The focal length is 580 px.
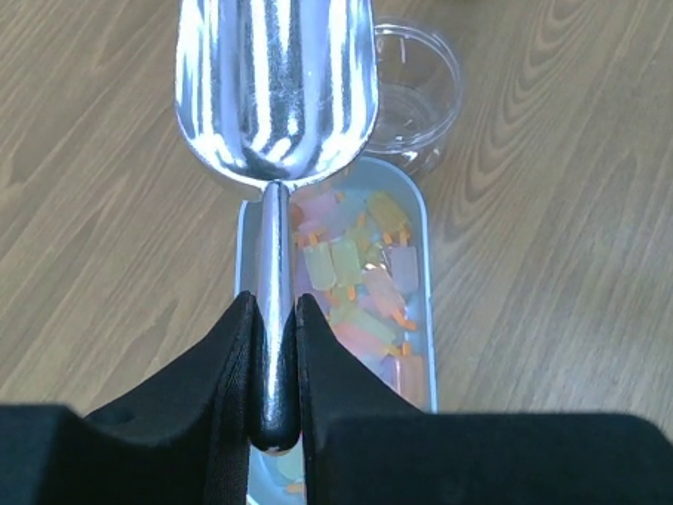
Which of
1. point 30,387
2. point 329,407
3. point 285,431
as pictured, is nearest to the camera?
point 329,407

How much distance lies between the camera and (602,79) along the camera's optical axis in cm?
38.2

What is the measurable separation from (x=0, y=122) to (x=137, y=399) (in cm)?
40.3

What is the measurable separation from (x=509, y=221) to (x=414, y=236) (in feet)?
0.21

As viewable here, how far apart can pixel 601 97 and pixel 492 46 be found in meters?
0.08

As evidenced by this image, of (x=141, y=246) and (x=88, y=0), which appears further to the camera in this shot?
(x=88, y=0)

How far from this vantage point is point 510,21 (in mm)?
401

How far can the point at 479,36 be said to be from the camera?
399 millimetres

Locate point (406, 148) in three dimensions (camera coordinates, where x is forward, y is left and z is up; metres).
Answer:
(0.316, -0.038, 0.056)

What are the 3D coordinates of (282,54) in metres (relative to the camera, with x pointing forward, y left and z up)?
(0.172, 0.016, 0.060)

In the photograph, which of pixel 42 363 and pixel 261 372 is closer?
pixel 261 372

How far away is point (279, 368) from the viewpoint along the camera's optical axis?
122 millimetres

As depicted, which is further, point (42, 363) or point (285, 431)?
point (42, 363)

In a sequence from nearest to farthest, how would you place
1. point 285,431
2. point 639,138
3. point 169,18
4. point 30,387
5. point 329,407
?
point 329,407 → point 285,431 → point 30,387 → point 639,138 → point 169,18

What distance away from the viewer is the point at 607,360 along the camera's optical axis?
0.33 metres

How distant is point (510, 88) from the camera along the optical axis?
384mm

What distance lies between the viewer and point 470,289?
34.3 centimetres

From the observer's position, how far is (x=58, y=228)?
37.1cm

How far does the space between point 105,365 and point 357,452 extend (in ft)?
1.12

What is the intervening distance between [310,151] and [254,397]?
75 millimetres

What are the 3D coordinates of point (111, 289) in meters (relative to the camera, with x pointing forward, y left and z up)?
(0.356, 0.141, -0.023)

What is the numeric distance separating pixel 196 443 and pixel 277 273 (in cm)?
7.7

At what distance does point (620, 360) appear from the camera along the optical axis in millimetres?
326
